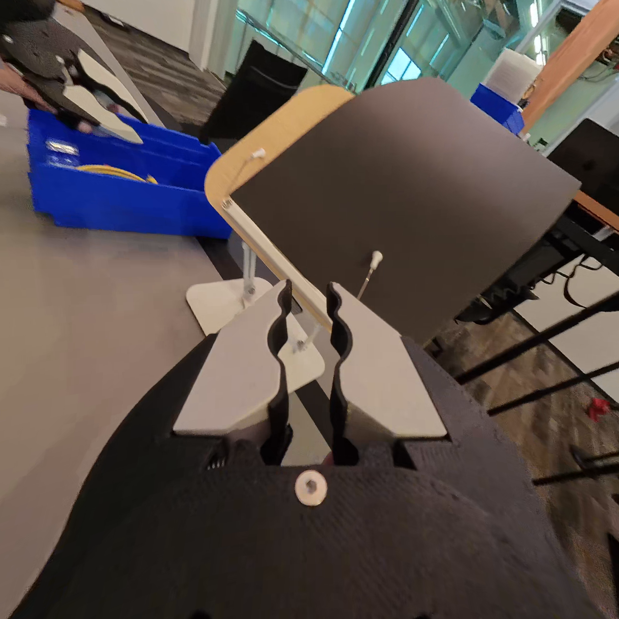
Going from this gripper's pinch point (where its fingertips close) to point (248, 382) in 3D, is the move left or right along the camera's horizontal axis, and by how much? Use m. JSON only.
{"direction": "left", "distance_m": 0.018}

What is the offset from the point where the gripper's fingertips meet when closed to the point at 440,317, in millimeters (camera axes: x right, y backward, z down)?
(137, -121, 23)

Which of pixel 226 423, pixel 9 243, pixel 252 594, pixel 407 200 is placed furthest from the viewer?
pixel 9 243

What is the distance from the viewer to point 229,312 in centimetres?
42.7

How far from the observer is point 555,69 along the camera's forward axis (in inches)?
65.59

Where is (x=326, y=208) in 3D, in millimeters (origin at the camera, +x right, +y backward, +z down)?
(20, -309, -121)

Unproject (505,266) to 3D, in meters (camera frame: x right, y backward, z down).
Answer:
(0.211, -0.279, -0.046)

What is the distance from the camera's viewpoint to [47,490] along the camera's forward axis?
221 millimetres

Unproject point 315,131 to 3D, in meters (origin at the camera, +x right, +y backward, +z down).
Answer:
(0.008, -0.334, -0.229)

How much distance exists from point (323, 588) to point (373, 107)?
442 mm

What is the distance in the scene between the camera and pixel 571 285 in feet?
10.441

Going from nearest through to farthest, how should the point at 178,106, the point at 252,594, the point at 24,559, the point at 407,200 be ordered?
the point at 252,594 < the point at 24,559 < the point at 407,200 < the point at 178,106

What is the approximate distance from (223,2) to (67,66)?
5203 millimetres

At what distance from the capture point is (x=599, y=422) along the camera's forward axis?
2.710m

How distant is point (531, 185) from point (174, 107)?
346.4cm

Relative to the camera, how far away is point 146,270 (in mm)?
407

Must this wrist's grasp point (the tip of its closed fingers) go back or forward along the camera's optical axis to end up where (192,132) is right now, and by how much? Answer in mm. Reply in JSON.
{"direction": "forward", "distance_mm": 1267}

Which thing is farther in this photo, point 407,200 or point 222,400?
point 407,200

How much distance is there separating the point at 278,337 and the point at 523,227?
1.095 ft

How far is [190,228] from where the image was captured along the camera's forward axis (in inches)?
19.13

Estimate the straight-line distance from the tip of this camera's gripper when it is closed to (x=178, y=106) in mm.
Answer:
3607

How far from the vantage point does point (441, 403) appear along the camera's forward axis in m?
0.070

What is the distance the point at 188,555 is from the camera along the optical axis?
4.1 cm

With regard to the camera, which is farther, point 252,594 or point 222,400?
point 222,400

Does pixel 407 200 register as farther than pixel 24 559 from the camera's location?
Yes

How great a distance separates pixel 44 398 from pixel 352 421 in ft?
1.105

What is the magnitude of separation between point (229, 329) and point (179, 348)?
300mm
